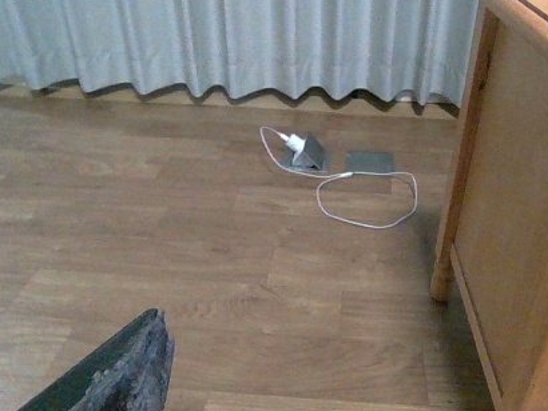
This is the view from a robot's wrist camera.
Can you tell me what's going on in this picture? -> A white cable with a plug lies by a floor outlet on a wood-look floor, with a pale curtain behind it, wooden furniture on the right and a dark, rough-textured object at the lower left.
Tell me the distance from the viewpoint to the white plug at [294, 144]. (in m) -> 1.4 m
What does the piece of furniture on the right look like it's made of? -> It appears to be made of wood.
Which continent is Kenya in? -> Africa
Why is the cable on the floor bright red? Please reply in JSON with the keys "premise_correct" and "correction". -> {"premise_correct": false, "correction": "The cable on the floor is white, not red."}
